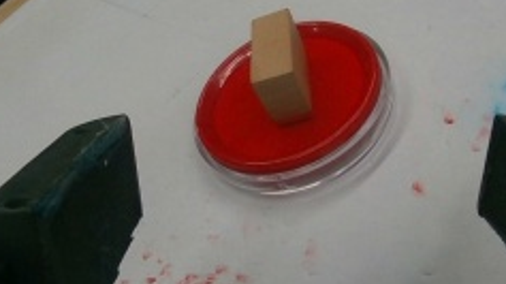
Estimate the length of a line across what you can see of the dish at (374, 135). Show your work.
Physical span ≈ 7.7 cm
Edge pixels: (198, 147), (389, 74)
Apparent span = √((389 - 198)² + (147 - 74)²) = 204 px
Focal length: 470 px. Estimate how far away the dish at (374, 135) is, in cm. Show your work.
Distance from the camera = focal length · physical span / apparent span = 470 · 7.7 / 204 = 17.7 cm
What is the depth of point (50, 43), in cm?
31.2
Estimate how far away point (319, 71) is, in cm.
18.2
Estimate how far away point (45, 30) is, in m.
0.325
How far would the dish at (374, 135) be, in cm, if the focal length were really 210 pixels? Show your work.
Distance from the camera = focal length · physical span / apparent span = 210 · 7.7 / 204 = 7.9 cm
